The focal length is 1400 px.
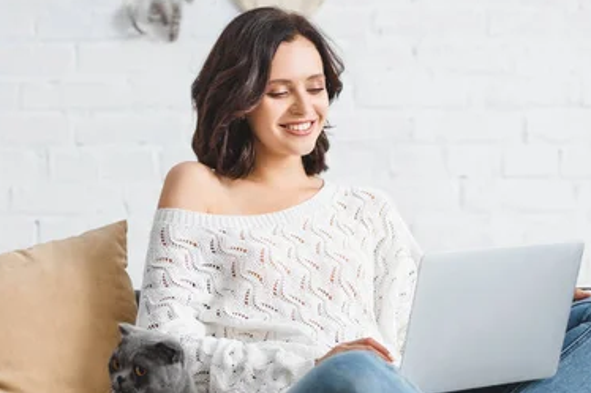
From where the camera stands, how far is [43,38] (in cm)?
349

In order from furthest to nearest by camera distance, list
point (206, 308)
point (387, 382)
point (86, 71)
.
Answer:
point (86, 71), point (206, 308), point (387, 382)

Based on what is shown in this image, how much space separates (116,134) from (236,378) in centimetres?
130

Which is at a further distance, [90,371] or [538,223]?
[538,223]

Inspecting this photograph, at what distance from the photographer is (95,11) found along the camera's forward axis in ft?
11.5

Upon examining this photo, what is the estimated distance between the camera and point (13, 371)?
262cm

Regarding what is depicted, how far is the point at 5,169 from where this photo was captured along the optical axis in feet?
11.5

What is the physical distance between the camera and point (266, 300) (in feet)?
8.13

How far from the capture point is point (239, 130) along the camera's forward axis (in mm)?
2697

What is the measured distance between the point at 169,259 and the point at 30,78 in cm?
117

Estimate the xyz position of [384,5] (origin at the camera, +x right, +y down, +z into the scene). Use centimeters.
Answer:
(22, -48, 350)

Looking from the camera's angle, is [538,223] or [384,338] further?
[538,223]

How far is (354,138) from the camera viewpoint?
351 centimetres

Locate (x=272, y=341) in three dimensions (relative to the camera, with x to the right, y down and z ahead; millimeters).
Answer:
(-40, 252, 2420)

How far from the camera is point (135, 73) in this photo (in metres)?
3.50

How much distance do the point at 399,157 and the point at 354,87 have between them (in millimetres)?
206

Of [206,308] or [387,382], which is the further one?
[206,308]

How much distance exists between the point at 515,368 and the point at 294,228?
53cm

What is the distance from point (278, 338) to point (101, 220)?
117 centimetres

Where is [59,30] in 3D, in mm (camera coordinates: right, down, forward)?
(-590, -414, 3494)

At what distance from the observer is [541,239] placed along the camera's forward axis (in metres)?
3.51

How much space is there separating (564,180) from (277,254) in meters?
1.23

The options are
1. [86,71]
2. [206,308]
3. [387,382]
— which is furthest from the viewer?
[86,71]
